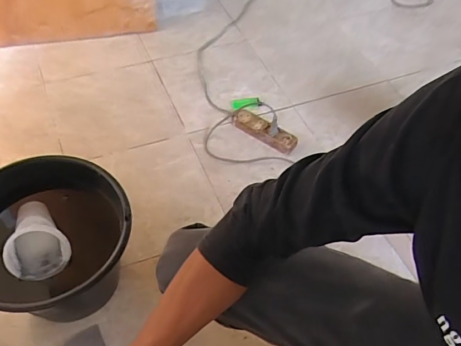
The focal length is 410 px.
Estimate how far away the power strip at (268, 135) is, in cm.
100.6
